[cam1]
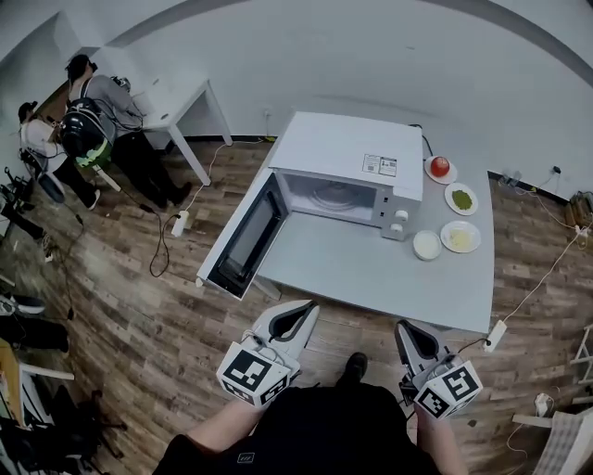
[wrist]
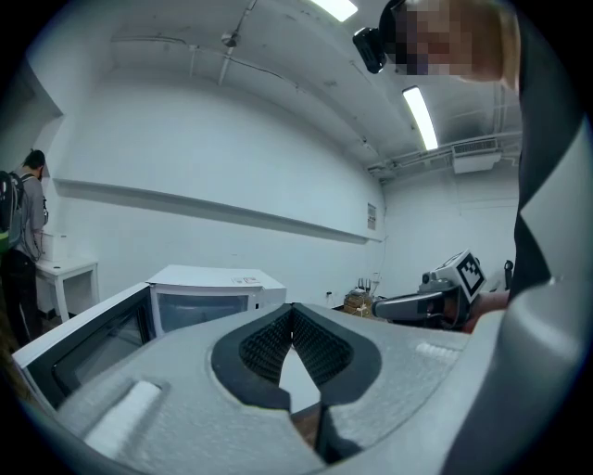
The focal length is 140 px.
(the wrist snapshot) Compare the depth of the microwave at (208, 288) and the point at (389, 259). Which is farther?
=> The point at (389, 259)
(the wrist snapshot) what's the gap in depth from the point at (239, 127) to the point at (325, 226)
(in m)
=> 0.70 m
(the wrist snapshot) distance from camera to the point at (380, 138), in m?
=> 2.11 m
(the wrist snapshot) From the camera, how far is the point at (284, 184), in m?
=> 1.66 m
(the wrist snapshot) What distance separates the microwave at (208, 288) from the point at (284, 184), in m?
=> 1.53 m
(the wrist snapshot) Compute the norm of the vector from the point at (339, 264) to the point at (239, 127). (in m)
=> 2.52 m
